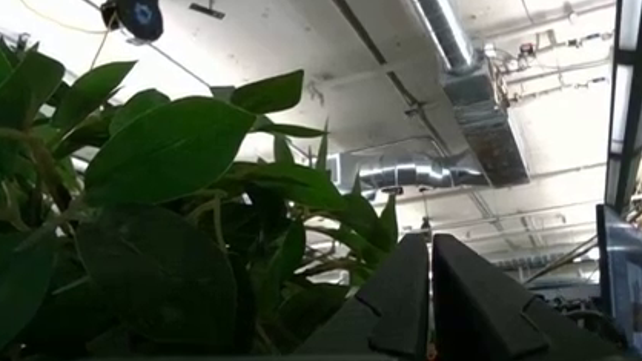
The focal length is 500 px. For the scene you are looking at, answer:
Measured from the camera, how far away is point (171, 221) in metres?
0.12

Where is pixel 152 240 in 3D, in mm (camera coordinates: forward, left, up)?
(119, 38, -14)

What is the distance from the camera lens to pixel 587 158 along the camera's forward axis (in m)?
3.74

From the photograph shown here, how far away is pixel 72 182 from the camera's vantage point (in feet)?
0.53

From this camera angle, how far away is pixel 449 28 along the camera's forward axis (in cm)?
241.4

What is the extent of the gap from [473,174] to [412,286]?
410.1 cm

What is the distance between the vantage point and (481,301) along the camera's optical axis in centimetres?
7.1

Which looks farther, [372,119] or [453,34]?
[372,119]

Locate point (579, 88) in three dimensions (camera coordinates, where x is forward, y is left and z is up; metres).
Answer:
(2.964, -1.642, 0.585)

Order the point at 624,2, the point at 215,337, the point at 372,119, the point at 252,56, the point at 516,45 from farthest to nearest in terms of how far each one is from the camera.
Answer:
1. the point at 372,119
2. the point at 252,56
3. the point at 516,45
4. the point at 624,2
5. the point at 215,337

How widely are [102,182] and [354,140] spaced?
3.93 m

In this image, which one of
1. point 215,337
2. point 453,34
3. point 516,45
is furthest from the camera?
point 516,45

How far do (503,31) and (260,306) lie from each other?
297.1cm

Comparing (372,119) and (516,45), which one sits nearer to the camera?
(516,45)

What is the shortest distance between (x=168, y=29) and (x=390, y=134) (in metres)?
1.79

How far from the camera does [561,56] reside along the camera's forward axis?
2.79 meters

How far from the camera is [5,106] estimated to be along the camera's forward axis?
0.12m

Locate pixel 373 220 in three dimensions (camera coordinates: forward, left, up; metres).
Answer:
(0.207, -0.023, -0.017)

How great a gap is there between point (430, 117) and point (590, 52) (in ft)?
4.03

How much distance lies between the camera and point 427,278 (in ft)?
0.27

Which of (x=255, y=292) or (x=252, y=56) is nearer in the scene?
(x=255, y=292)

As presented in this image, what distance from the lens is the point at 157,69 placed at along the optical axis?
3156 mm

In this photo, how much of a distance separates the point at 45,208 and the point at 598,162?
4304 mm
